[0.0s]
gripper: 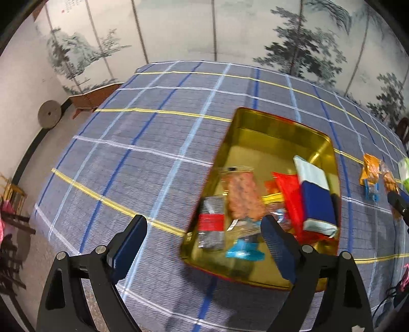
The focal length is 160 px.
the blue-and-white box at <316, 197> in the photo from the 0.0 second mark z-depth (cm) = 16.0
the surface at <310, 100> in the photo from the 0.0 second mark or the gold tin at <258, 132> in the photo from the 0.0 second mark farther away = surface at <310, 100> in the photo from the 0.0 second mark
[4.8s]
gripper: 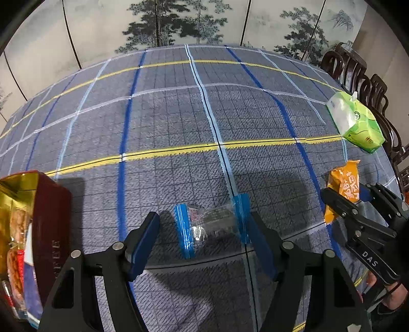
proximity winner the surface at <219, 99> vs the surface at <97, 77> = surface at <219, 99>
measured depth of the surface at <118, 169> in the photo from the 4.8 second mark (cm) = 14.3
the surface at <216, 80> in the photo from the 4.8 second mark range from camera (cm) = 22.0
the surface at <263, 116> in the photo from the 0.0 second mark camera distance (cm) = 23.1
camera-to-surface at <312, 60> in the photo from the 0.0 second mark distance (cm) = 58.6
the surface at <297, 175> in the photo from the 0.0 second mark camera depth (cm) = 20.3
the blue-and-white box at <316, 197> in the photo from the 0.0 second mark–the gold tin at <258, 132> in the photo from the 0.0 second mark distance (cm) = 15.2
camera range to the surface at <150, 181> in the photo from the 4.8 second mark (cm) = 13.9
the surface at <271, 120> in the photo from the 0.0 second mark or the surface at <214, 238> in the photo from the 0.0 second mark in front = surface at <214, 238> in the photo from the 0.0 second mark
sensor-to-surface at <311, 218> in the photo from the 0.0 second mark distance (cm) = 13.8
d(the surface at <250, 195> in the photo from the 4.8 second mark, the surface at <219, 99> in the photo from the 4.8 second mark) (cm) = 13.4
